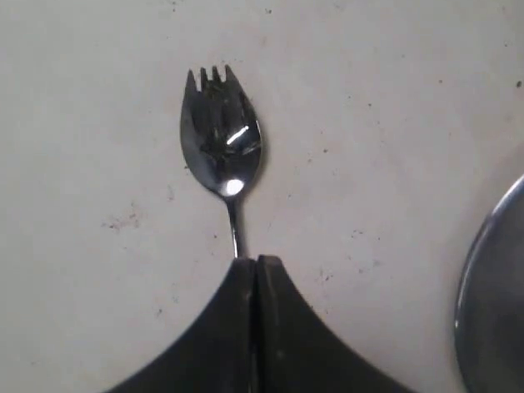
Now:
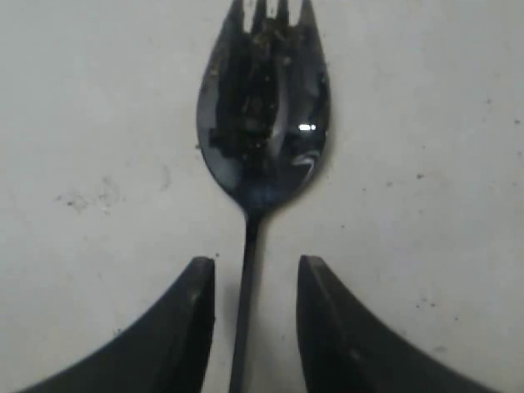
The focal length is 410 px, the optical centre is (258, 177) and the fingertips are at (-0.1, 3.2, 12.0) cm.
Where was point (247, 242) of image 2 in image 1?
[231, 220]
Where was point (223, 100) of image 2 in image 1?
[196, 133]
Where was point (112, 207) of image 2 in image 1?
[140, 222]
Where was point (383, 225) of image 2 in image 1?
[314, 187]
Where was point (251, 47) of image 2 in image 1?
[204, 98]
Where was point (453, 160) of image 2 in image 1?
[341, 136]
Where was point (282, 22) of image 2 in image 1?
[217, 80]
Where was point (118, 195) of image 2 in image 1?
[142, 212]
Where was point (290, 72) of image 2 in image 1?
[229, 106]
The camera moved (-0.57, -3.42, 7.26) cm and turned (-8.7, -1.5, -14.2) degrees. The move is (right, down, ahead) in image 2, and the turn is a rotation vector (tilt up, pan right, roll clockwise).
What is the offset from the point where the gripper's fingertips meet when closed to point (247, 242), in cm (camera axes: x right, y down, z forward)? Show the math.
In image 1: (231, 220)
Lens distortion: small
With the camera's turn undone = (231, 220) rotated by (8.7, 1.5, 14.2) degrees = (240, 152)
Parallax in y = 152 - 242 = -90 px
Pixels from centre = 152 - 177 = -25 px
Depth = (focal length × move down - pixels from centre × move ahead) / parallax = (410 × (-3.42) - (-25) × 7.26) / (-90) = (-1402.2 - (-181.5)) / (-90) = -1220.7 / (-90) = 13.6 cm
Right of the camera = (x - centre x) × depth / focal length = (247 - 258) × 13.6 / 410 = -0.4 cm
Down from the camera = (y - centre y) × depth / focal length = (242 - 177) × 13.6 / 410 = 2.2 cm
From the fingertips = (right, down, depth) - fingertips = (-0.4, 2.2, 13.6) - (-0.1, 3.2, 12.0) = (-0.3, -1.0, 1.6) cm
Between the fingers? no
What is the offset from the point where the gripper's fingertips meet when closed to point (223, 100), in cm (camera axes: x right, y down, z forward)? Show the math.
In image 1: (196, 133)
Lens distortion: small
With the camera's turn undone = (196, 133) rotated by (8.7, 1.5, 14.2) degrees = (226, 56)
Parallax in y = 56 - 100 = -44 px
Pixels from centre = 56 - 177 = -121 px
Depth = (focal length × move down - pixels from centre × move ahead) / parallax = (410 × (-3.42) - (-121) × 7.26) / (-44) = (-1402.2 - (-878.46)) / (-44) = -523.74 / (-44) = 11.9 cm
Right of the camera = (x - centre x) × depth / focal length = (223 - 258) × 11.9 / 410 = -1.0 cm
Down from the camera = (y - centre y) × depth / focal length = (100 - 177) × 11.9 / 410 = -2.2 cm
From the fingertips = (right, down, depth) - fingertips = (-1.0, -2.2, 11.9) - (-0.1, 3.2, 12.0) = (-0.9, -5.4, -0.1) cm
Between the fingers? no
